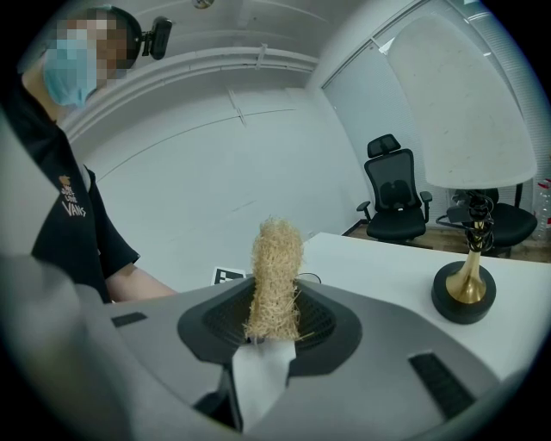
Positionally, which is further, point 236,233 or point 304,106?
point 304,106

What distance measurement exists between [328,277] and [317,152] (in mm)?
1874

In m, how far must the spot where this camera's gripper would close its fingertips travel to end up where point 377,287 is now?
0.290

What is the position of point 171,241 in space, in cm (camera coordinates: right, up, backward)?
(-110.5, -26.1, -117.5)

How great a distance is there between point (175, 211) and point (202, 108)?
4.357 feet

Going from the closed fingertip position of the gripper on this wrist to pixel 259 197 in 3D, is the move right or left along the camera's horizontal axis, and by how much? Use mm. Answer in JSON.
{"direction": "left", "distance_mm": 167}

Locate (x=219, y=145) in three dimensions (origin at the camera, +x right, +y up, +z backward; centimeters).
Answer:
(-64.2, 82.6, -133.1)

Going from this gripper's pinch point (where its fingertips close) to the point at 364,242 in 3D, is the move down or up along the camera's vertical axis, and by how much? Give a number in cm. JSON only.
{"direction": "down", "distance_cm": 3.7}

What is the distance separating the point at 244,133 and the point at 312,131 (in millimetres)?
1044

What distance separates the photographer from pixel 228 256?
1373 mm

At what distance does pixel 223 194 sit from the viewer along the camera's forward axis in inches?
53.49

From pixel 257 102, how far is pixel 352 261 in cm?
214.5

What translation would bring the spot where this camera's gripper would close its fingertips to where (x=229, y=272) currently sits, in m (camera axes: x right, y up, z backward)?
(-0.077, -0.050, -0.119)

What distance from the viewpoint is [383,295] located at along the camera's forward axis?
201 millimetres

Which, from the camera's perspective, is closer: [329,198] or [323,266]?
[323,266]

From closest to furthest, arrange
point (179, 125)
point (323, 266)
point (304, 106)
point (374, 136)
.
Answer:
1. point (323, 266)
2. point (179, 125)
3. point (374, 136)
4. point (304, 106)

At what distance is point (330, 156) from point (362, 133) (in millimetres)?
589

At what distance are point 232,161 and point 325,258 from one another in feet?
4.586

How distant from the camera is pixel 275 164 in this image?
1.552 m

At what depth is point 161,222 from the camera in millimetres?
1139

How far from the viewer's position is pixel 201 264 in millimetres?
1275

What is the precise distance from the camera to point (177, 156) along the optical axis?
1.182m

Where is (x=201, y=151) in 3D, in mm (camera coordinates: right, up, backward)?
(-833, 750, -1267)

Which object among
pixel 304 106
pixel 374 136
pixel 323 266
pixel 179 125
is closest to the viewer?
pixel 323 266

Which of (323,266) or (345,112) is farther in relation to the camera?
(345,112)

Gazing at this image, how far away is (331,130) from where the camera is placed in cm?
181.6

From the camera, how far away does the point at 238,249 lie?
1.411 meters
